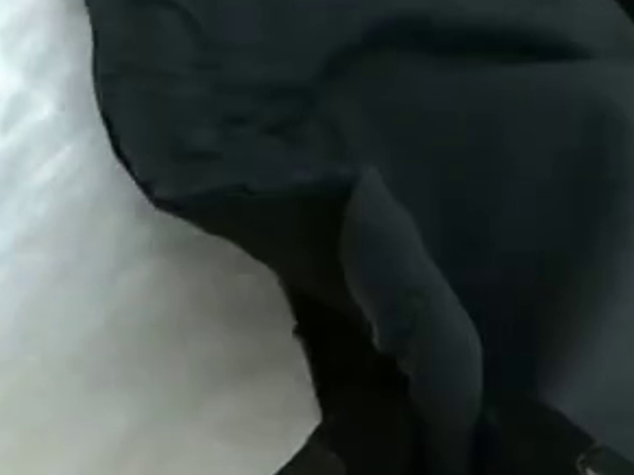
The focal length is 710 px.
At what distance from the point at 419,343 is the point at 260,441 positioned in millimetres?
130

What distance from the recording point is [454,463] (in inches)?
3.37

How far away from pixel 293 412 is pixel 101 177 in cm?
8.9

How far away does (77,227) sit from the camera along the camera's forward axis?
19.5 cm

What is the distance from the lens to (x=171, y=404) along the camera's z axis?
0.673 feet

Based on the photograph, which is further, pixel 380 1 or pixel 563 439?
pixel 380 1

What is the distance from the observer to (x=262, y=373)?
0.214 metres

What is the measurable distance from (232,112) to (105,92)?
32 millimetres

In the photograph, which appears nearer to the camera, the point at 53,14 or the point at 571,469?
the point at 571,469

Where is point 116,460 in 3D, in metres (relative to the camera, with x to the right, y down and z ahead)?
(-0.056, 0.063, 0.200)

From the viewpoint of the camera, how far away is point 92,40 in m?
0.195

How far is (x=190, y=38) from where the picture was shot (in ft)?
0.635

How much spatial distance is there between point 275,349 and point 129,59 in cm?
9.2

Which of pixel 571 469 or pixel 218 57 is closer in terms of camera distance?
pixel 571 469

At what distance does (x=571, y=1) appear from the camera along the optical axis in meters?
0.238

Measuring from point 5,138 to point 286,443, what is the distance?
11.7cm

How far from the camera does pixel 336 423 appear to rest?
80 millimetres

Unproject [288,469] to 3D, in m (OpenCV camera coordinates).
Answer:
(-0.003, 0.023, 0.069)

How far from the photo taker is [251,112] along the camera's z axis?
19.8 cm

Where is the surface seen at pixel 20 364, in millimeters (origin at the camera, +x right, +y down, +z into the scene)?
(-78, 34, 190)

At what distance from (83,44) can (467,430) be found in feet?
0.513
